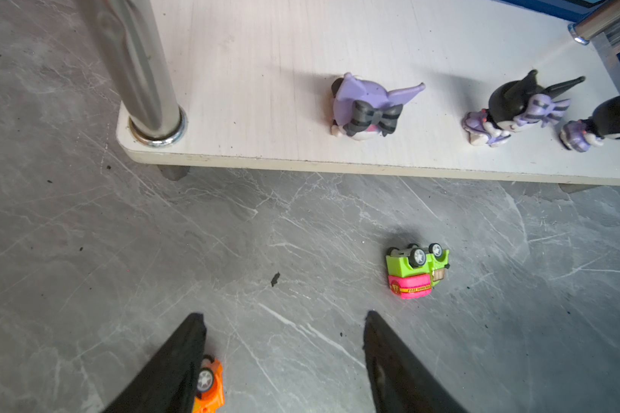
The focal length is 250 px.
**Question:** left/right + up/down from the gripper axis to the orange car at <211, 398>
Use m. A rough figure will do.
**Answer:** left 0.04 metres, down 0.08 metres

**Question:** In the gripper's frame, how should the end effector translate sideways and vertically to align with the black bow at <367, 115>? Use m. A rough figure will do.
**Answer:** right 0.05 metres, up 0.05 metres

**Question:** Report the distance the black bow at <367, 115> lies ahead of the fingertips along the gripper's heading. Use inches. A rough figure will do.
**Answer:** roughly 3 inches

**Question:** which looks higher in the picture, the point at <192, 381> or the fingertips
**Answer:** the fingertips

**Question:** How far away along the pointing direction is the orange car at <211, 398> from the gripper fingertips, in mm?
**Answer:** roughly 18 millimetres

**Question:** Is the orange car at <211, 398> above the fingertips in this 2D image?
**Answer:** no

